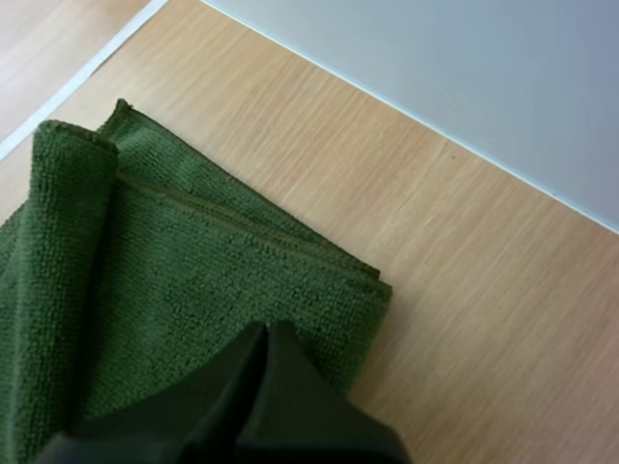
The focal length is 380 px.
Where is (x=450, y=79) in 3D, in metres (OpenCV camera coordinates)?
(0.060, -0.069, 0.165)

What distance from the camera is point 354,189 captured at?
0.528 ft

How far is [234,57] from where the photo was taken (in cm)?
20.6

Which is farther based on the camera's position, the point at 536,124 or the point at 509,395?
the point at 536,124

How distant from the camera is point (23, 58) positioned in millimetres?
252

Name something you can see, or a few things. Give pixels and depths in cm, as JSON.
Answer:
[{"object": "towel", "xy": [175, 280], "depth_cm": 14.6}]

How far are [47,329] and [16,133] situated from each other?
157 mm

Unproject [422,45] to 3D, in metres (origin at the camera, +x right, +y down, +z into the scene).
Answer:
(0.051, -0.089, 0.174)

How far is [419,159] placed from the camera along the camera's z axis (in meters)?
0.158

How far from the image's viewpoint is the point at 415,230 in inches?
5.85

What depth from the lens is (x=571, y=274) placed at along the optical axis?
13.0 centimetres

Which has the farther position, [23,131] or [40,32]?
[40,32]

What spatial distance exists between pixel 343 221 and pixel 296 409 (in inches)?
4.01

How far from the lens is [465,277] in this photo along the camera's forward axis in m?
0.138

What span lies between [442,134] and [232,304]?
0.361ft

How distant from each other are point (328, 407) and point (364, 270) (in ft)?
0.266

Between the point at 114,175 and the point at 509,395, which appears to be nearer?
the point at 509,395

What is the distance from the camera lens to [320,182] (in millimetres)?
166
